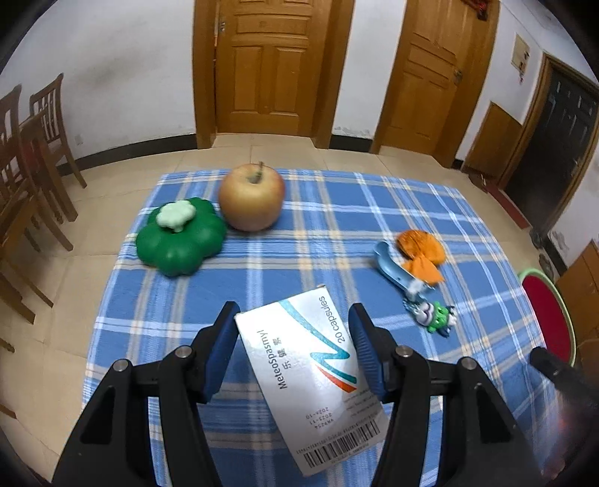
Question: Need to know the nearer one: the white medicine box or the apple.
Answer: The white medicine box.

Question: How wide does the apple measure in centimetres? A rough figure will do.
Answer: About 6 cm.

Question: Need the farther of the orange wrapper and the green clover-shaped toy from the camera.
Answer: The orange wrapper.

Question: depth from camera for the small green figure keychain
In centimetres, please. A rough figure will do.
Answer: About 17 cm.

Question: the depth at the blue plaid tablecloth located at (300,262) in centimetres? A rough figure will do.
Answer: About 22 cm.

